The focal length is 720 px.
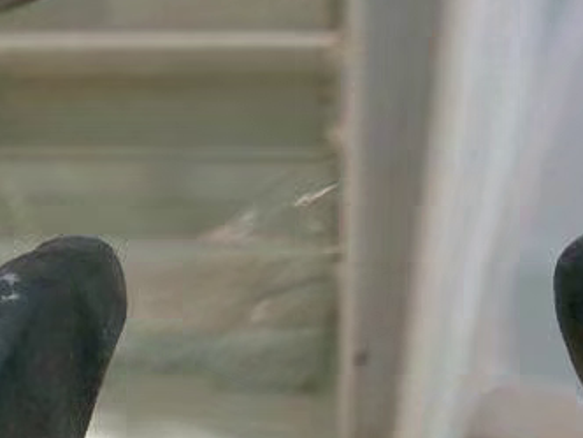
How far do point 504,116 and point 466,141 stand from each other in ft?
0.105

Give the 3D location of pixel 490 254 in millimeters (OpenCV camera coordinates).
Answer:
(70, 13, 255)

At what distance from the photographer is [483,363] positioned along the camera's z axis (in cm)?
31.4

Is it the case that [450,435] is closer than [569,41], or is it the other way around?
[569,41]

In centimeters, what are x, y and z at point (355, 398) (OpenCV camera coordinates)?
(4.5, 12.9, 51.3)

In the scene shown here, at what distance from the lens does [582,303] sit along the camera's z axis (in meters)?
0.095

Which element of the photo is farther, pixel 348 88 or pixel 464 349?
pixel 348 88

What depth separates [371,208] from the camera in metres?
0.397

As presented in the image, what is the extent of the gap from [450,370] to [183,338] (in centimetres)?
41.8

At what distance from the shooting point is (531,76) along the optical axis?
204 millimetres

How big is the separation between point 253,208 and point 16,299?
53.1 cm

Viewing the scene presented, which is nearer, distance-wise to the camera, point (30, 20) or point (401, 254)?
point (401, 254)

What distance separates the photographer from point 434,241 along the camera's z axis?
305mm

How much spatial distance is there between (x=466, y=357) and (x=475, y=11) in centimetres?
14.5

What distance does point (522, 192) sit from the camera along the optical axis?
0.759 feet

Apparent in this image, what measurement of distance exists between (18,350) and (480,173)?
19.8cm

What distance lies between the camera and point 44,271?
3.17 inches

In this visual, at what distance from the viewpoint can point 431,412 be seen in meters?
0.352

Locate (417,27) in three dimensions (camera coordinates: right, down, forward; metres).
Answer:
(0.053, -0.081, 0.308)

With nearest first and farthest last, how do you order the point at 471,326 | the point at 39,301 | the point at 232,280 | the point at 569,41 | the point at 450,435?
the point at 39,301, the point at 569,41, the point at 471,326, the point at 450,435, the point at 232,280

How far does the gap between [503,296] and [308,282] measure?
346mm

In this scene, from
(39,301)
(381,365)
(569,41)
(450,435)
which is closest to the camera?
(39,301)

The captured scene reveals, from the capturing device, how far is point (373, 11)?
0.322m
